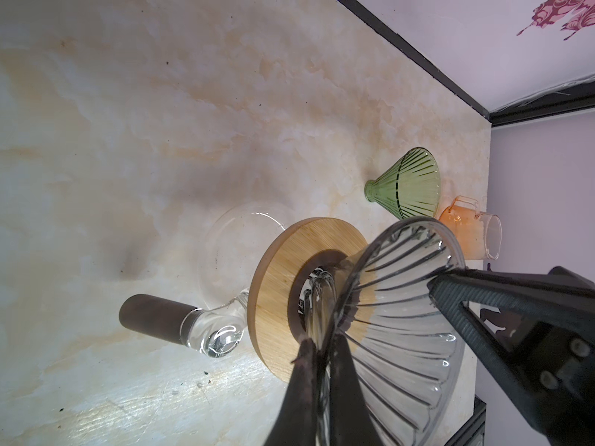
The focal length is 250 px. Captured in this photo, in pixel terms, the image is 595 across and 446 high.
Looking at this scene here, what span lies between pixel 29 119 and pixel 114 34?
3.19 inches

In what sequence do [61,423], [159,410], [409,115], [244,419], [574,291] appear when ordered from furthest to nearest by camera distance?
[409,115] → [244,419] → [159,410] → [61,423] → [574,291]

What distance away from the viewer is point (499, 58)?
44.3 cm

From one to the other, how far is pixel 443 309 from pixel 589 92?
731 millimetres

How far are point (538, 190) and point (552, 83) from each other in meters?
0.233

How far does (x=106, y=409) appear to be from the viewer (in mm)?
211

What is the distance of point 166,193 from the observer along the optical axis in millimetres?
221

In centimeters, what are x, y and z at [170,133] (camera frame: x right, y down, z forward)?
(-10.6, -7.2, 21.8)

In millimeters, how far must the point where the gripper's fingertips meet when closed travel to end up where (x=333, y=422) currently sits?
35

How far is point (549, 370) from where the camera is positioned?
114 mm

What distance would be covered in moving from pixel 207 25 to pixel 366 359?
0.936 ft

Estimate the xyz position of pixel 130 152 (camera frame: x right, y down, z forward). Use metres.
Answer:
(-0.130, -0.053, 0.206)

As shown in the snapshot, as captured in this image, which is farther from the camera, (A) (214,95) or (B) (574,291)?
(A) (214,95)

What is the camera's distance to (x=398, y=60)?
1.234 feet

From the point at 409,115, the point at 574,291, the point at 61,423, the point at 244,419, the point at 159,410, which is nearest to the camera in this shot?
the point at 574,291

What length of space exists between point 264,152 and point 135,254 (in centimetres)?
14.3

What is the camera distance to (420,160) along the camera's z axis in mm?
297

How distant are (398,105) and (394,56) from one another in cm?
7.0

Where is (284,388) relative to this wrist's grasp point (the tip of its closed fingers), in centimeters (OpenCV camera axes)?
(-2.1, 13.2, 20.3)

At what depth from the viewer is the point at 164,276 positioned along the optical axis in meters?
0.225

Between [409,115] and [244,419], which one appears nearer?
[244,419]

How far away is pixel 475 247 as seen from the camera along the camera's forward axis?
0.431 meters

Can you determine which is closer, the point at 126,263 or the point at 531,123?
the point at 126,263

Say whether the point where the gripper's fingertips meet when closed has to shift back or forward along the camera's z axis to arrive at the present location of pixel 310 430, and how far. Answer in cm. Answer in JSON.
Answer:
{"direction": "back", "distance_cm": 3.7}

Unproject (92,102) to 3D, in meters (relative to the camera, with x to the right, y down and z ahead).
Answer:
(-0.148, -0.082, 0.191)

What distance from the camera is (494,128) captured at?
0.640 metres

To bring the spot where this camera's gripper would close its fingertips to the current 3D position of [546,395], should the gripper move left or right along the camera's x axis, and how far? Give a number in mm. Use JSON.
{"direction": "right", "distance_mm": 112}
